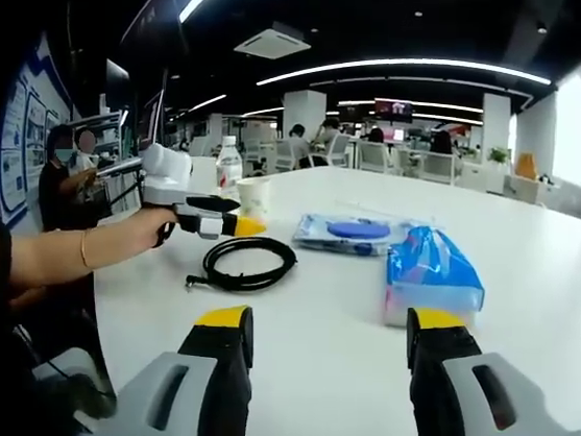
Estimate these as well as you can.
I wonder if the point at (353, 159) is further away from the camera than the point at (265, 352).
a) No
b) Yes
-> b
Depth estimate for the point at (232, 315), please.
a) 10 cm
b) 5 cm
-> a
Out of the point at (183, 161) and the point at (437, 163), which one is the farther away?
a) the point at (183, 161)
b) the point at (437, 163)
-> b
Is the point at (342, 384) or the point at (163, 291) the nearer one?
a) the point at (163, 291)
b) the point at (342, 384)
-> b
